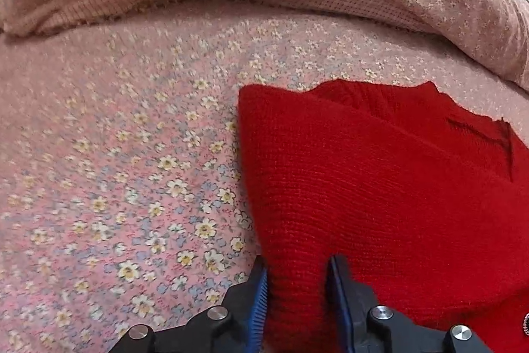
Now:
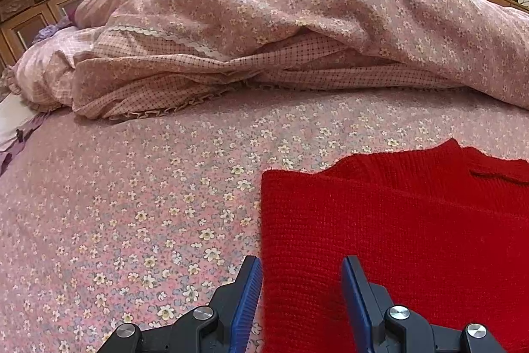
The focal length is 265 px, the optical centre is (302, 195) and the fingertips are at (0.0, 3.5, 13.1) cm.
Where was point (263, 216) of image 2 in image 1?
[245, 139]
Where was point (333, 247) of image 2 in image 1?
[332, 179]
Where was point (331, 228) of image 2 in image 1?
[332, 156]
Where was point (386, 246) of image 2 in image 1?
[383, 183]
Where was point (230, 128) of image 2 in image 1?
[191, 37]
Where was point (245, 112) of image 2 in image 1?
[208, 21]
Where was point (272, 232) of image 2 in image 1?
[261, 158]
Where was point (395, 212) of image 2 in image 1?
[389, 146]
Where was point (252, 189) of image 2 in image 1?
[221, 107]
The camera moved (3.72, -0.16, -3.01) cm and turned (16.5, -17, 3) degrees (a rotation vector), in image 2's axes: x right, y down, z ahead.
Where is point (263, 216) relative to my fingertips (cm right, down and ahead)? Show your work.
Same point in image 1: (245, 139)
Lens distortion: small
With the camera's turn undone = (245, 139) rotated by (-16.5, 17, -3) degrees = (325, 218)
Parallax in x = 325 - 263 = 62 px
Pixels from centre = 325 - 302 = 23 px
Depth = (focal length · move right - pixels from centre · move ahead) / parallax = (265 · 3.72 - 23 · (-3.01)) / 62 = (985.8 - (-69.23)) / 62 = 1055.03 / 62 = 17.0 cm
Right of the camera = (x - centre x) · depth / focal length = (263 - 302) · 17.0 / 265 = -2.5 cm
Down from the camera = (y - centre y) · depth / focal length = (216 - 195) · 17.0 / 265 = 1.3 cm
Offset = (right, down, depth) - fingertips = (-2.5, 1.3, 17.0) - (0.0, 3.5, 13.1) = (-2.5, -2.2, 3.9) cm
Between the fingers? no
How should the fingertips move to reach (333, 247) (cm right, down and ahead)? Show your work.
Same point in image 1: (332, 179)
Lens distortion: small
With the camera's turn undone = (332, 179) rotated by (-16.5, 17, -3) degrees = (421, 255)
Parallax in x = 421 - 333 = 88 px
Pixels from centre = 421 - 302 = 119 px
Depth = (focal length · move right - pixels from centre · move ahead) / parallax = (265 · 3.72 - 119 · (-3.01)) / 88 = (985.8 - (-358.19)) / 88 = 1343.99 / 88 = 15.3 cm
Right of the camera = (x - centre x) · depth / focal length = (333 - 302) · 15.3 / 265 = 1.8 cm
Down from the camera = (y - centre y) · depth / focal length = (247 - 195) · 15.3 / 265 = 3.0 cm
Offset = (right, down, depth) - fingertips = (1.8, 3.0, 15.3) - (0.0, 3.5, 13.1) = (1.8, -0.5, 2.2) cm
Between the fingers? no
